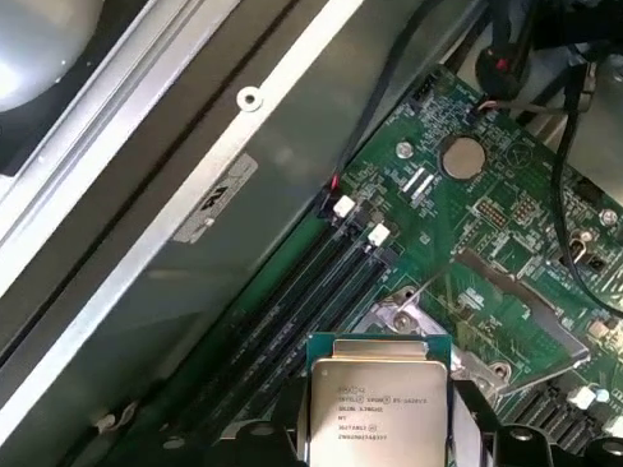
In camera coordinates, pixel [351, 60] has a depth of 15.4cm.
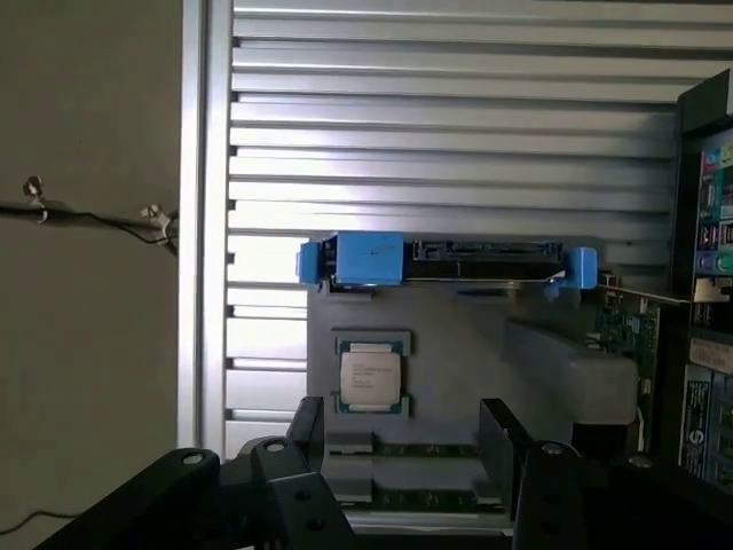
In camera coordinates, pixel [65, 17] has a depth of 116.1cm.
